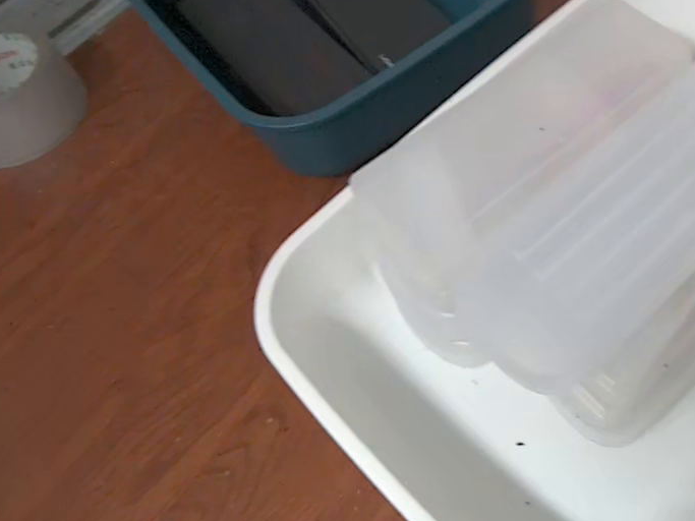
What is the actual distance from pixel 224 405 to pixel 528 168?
0.22 m

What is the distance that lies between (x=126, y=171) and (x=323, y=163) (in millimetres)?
155

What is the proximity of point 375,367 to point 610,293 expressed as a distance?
6.07 inches

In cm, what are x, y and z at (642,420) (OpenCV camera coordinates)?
(14.9, 7.7, 32.4)

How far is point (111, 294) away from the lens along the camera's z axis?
0.50 m

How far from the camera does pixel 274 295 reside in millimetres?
370

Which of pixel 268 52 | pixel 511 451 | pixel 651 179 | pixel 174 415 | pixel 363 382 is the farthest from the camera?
pixel 268 52

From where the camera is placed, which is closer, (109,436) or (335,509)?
(335,509)

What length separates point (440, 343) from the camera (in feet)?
1.27

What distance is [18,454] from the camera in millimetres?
454

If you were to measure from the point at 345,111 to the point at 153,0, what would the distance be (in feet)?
0.90

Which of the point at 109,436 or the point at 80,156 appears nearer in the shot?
the point at 109,436

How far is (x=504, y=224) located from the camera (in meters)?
0.33

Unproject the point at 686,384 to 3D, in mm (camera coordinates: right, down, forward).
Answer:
(178, 62, 330)

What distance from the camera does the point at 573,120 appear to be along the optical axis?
1.134 ft

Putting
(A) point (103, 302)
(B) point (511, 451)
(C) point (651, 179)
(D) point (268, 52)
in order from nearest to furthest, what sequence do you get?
1. (C) point (651, 179)
2. (B) point (511, 451)
3. (A) point (103, 302)
4. (D) point (268, 52)

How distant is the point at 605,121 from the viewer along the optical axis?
0.34m

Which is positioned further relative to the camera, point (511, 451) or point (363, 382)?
point (363, 382)

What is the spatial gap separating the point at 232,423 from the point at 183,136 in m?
0.23

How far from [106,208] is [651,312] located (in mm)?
392

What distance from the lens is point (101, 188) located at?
0.55 meters

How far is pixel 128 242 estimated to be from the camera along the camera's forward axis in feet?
1.70

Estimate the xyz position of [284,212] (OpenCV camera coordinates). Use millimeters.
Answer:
(-37, -31, 498)
